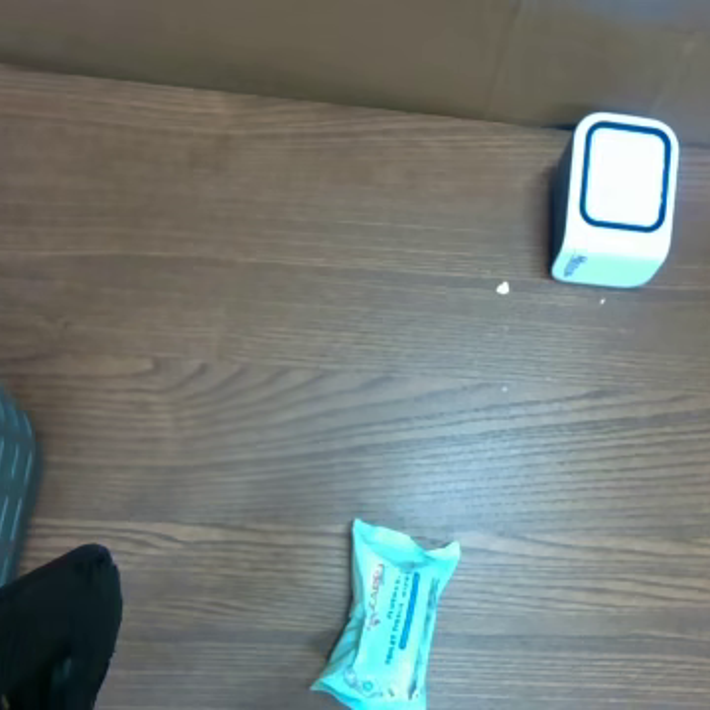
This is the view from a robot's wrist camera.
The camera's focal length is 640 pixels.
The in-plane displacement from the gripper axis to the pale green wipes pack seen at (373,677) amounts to 4.8 centimetres to the left and 30.0 centimetres down.
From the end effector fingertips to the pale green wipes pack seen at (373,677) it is 37.0 centimetres.
